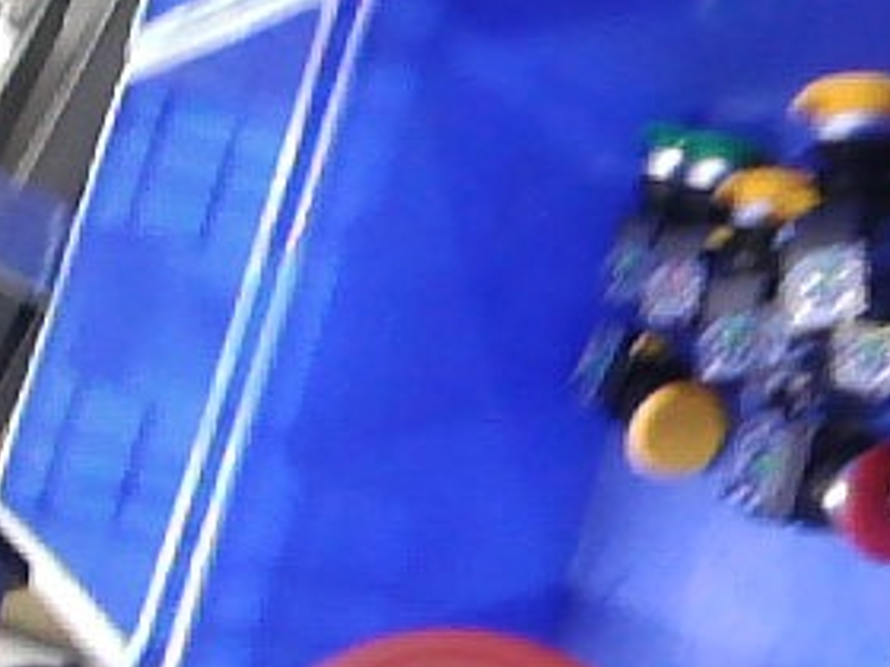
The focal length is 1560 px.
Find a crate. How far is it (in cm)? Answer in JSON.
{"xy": [128, 398], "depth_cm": 101.5}
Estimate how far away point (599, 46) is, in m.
0.622
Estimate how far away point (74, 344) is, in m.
1.003
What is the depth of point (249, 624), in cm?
60.8
